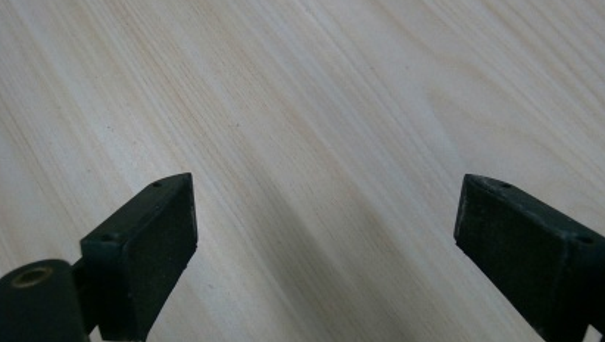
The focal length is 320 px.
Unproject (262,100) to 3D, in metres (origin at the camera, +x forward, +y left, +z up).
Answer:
(0.147, 0.018, 0.032)

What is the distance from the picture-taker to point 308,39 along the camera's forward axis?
15.1 cm

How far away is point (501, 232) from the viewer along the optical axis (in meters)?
0.08

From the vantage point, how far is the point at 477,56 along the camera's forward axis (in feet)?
0.48

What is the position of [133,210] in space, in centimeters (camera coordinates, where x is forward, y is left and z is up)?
(7.5, 4.0, -0.9)

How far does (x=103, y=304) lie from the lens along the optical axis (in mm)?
66

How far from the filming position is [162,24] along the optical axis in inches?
6.05

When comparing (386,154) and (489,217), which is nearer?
(489,217)

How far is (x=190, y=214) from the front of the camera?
9.5 centimetres

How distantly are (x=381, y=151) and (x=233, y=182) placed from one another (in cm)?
6.7

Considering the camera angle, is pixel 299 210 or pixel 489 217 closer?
pixel 489 217

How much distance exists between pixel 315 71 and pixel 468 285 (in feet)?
0.37

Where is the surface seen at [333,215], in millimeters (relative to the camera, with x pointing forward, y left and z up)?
(138, -13, -19)

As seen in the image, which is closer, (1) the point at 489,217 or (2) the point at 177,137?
(1) the point at 489,217

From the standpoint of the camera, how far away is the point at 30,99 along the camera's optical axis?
0.15 meters

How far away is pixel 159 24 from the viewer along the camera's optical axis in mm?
154

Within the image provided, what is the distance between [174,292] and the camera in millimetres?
135

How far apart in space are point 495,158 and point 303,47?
0.10 metres

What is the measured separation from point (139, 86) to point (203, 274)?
0.09 metres
